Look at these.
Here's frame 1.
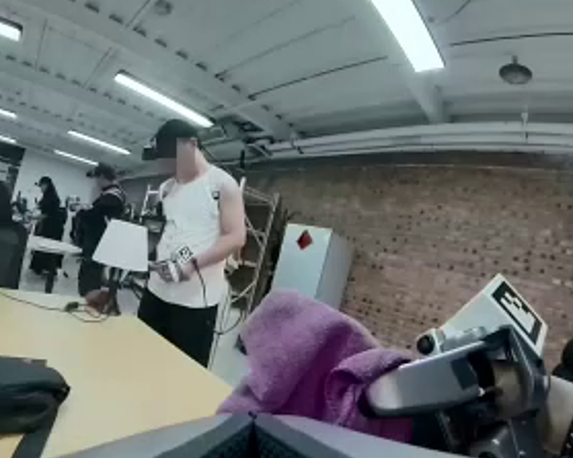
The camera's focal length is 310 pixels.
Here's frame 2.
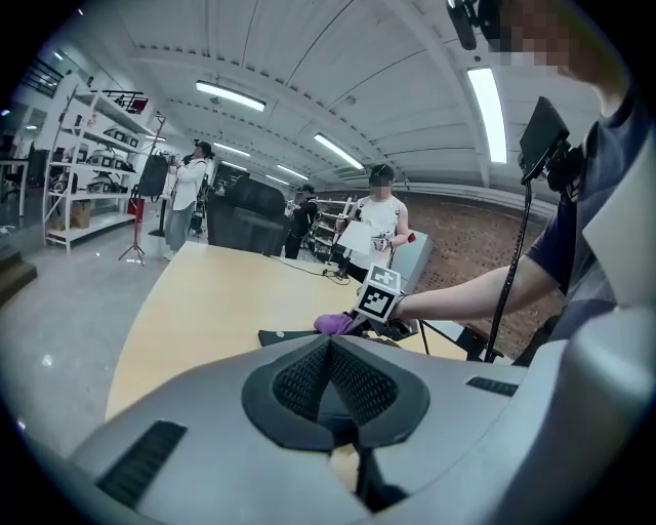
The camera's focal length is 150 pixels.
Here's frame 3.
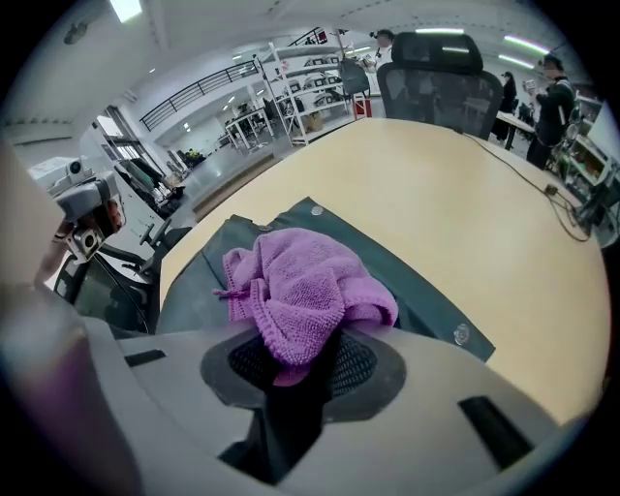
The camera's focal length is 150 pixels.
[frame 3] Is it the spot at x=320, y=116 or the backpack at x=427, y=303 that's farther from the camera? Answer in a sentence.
When the spot at x=320, y=116 and the backpack at x=427, y=303 are compared by camera distance, the farther is the spot at x=320, y=116.
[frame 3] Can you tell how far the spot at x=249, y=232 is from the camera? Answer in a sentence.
The z-distance from the camera to the spot at x=249, y=232 is 0.6 feet.
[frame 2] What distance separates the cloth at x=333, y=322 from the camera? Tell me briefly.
The depth at the cloth at x=333, y=322 is 1.2 feet.
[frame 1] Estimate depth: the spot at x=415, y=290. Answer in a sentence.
The photo places the spot at x=415, y=290 at a depth of 9.1 feet.
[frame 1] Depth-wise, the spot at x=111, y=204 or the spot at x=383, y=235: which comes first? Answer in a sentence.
When the spot at x=111, y=204 and the spot at x=383, y=235 are compared by distance to the camera, the closer is the spot at x=111, y=204.
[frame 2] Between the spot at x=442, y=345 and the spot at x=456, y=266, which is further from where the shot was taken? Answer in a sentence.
Comparing how far the spot at x=456, y=266 and the spot at x=442, y=345 are from the camera, the farther is the spot at x=456, y=266.
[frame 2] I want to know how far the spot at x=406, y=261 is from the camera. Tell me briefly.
The spot at x=406, y=261 sits 8.3 feet from the camera.
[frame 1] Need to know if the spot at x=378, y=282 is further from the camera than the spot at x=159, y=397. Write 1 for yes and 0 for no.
1
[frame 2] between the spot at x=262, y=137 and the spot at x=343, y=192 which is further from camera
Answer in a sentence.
Looking at the spot at x=262, y=137 and the spot at x=343, y=192, the one further back is the spot at x=343, y=192.
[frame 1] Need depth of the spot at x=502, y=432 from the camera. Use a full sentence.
The camera's distance to the spot at x=502, y=432 comes out to 0.6 feet.
